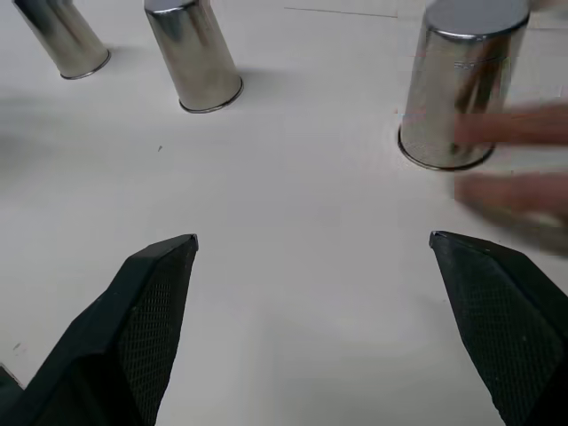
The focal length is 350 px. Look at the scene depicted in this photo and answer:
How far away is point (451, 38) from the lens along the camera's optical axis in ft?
0.532

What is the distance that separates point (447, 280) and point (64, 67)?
1.366 ft

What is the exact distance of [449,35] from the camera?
162 millimetres

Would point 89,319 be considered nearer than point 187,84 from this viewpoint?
Yes

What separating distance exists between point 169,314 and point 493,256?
0.072 metres

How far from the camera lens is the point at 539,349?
60mm

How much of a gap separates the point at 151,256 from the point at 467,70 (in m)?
0.169

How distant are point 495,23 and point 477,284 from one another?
0.140 m

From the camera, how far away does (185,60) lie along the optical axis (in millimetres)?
272

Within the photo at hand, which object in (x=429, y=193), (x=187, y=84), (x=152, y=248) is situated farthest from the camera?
(x=187, y=84)

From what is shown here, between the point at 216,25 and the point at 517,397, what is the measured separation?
286 mm

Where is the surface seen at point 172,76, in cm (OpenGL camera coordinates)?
(-8.7, 11.1, -28.5)

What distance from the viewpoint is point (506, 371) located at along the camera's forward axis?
69 mm

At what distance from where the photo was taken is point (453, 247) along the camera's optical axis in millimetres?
91

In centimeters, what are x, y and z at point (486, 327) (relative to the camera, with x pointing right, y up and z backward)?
(4.5, -2.5, -7.5)

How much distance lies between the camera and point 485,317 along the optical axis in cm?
7.6

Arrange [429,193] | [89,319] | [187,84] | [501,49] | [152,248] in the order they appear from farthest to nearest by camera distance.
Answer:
[187,84] > [429,193] > [501,49] > [152,248] > [89,319]

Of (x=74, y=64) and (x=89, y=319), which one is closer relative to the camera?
(x=89, y=319)

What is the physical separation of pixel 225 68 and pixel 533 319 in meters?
0.277

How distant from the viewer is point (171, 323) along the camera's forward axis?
3.18 inches

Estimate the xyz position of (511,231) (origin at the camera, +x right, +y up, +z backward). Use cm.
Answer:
(12.0, -1.0, -18.0)

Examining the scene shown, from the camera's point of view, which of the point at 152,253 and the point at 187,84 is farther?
the point at 187,84

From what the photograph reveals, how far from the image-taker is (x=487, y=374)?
2.96 inches
